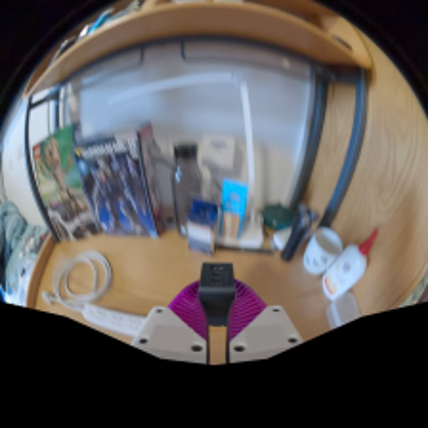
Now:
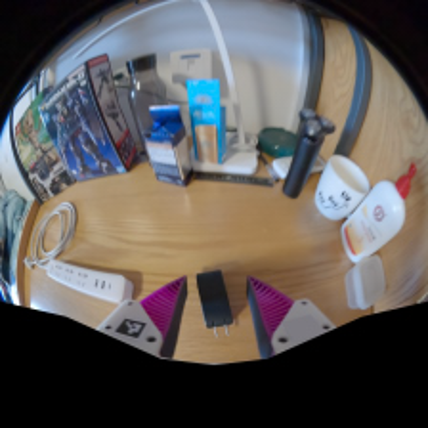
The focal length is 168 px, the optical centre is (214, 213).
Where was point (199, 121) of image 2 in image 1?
[227, 209]
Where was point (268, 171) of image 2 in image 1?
[270, 242]
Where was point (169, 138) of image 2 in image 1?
[208, 223]
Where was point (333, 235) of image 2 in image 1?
[316, 285]
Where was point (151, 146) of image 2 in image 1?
[192, 226]
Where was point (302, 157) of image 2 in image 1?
[295, 238]
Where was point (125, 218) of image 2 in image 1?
[166, 278]
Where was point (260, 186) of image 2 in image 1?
[265, 255]
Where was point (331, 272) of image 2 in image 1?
[315, 308]
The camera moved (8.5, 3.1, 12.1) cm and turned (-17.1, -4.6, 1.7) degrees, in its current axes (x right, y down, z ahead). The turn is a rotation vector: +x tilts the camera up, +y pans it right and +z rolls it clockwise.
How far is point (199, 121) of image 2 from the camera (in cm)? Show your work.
In image 1: (227, 209)
Lens distortion: too large to triangulate
Depth by eye: about 24.8 cm
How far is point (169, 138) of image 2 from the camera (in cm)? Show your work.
In image 1: (208, 223)
Lens distortion: too large to triangulate
Depth by eye: about 22.8 cm
